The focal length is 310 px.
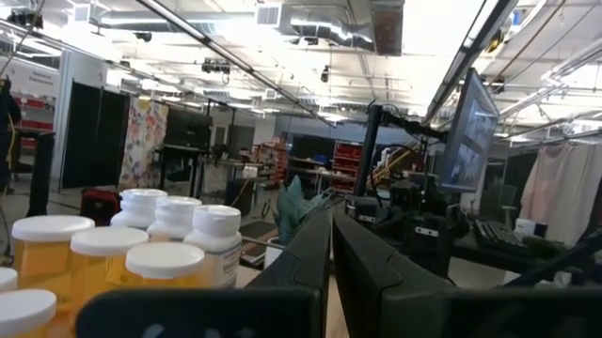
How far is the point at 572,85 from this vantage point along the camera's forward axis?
367.0 cm

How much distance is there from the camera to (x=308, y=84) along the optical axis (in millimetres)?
4935

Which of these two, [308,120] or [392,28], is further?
[308,120]

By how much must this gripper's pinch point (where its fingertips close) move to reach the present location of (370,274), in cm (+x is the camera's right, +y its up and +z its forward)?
(0.4, -0.3, -4.5)

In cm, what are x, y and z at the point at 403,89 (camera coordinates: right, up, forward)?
(156.2, 129.5, 477.7)

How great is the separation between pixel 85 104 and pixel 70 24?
3.772 feet

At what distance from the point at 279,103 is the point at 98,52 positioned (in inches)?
103.00

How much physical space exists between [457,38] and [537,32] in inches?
36.19

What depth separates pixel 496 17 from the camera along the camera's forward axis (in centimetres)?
220.3

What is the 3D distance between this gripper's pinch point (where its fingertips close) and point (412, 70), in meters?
4.746

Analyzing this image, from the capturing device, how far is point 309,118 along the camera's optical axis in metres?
4.900

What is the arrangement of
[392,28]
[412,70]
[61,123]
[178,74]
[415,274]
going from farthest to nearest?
1. [178,74]
2. [412,70]
3. [61,123]
4. [392,28]
5. [415,274]

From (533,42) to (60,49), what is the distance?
5748 mm

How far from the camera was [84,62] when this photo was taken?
3876mm

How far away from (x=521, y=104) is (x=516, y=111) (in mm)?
107

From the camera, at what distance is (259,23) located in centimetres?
329.6

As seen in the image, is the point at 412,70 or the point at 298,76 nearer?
the point at 412,70

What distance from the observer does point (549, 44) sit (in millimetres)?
3443

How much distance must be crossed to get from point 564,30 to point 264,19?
10.512 ft

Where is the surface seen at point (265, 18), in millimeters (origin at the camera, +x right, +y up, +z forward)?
(-411, 1666, 3282)

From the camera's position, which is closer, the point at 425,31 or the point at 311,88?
the point at 425,31

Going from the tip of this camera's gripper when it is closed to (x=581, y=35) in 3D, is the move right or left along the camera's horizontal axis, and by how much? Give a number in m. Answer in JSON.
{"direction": "right", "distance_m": 2.936}

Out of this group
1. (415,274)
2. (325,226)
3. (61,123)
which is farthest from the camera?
(61,123)

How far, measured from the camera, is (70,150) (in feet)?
11.311

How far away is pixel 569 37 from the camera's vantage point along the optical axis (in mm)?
3270

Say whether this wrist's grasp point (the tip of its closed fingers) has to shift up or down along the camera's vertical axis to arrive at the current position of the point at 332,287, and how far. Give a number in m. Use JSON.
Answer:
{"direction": "down", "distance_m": 0.184}

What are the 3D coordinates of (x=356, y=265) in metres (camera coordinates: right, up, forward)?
(0.013, -0.022, 0.073)
